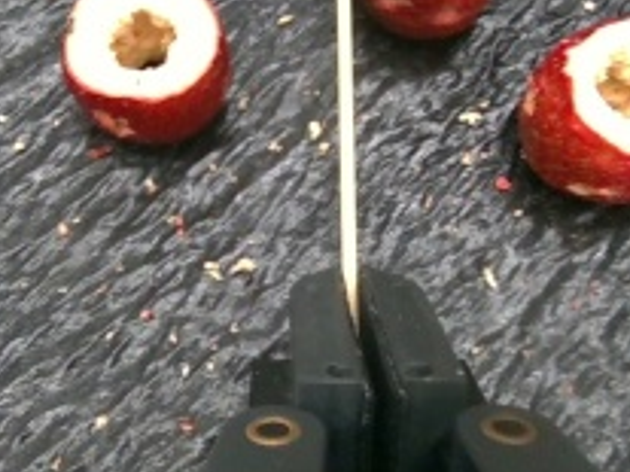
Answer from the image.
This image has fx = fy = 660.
**Question:** The spot at pixel x=53, y=41 and the spot at pixel x=409, y=373: which is further from the camera?
**Answer:** My answer is the spot at pixel x=53, y=41.

**Question:** The spot at pixel x=232, y=455 and the spot at pixel x=260, y=129: which is further from the camera?
**Answer:** My answer is the spot at pixel x=260, y=129.

**Question:** how far apart the spot at pixel x=409, y=373 and the spot at pixel x=232, y=455
Measure in mm.
**Answer:** Somewhere around 23 mm.

**Question:** Give the depth of the spot at pixel x=305, y=159 relative to the camera. Measure in mm.
**Answer:** The camera is 128 mm from the spot at pixel x=305, y=159.

**Question:** I want to know how far the spot at pixel x=65, y=132 is from the camera. Measure in mm.
**Answer:** Somewhere near 125 mm.

